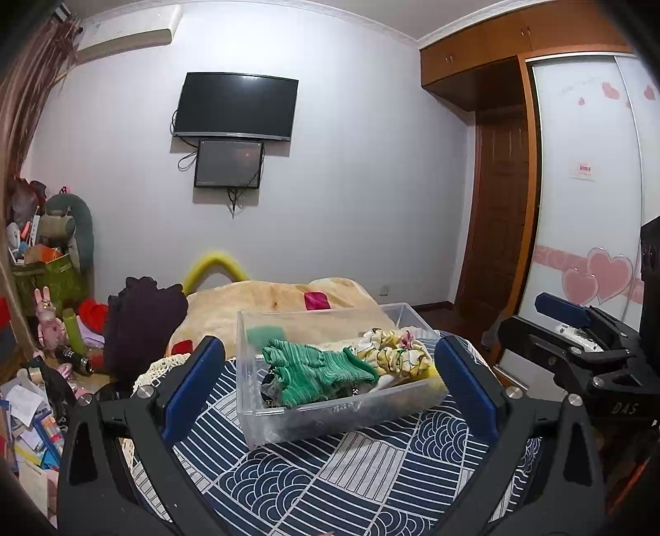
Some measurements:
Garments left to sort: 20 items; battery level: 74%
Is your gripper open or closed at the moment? It's open
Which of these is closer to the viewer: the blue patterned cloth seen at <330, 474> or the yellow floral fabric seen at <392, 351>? The blue patterned cloth.
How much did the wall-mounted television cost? I can't tell its price from the photo.
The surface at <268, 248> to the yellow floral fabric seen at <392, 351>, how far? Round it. 5 ft.
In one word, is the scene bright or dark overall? Bright
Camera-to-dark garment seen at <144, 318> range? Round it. 2 ft.
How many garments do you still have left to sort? 20 items
